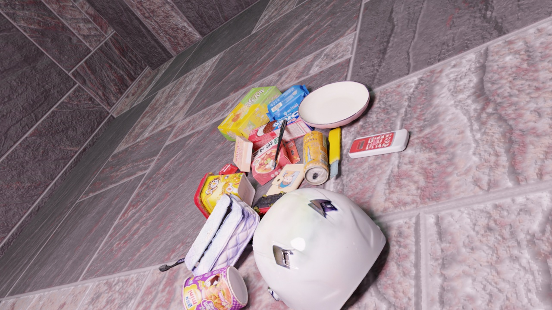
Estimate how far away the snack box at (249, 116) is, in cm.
135.9
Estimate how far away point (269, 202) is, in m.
0.907
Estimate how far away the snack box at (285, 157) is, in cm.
108.2
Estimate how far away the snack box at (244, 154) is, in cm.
115.3
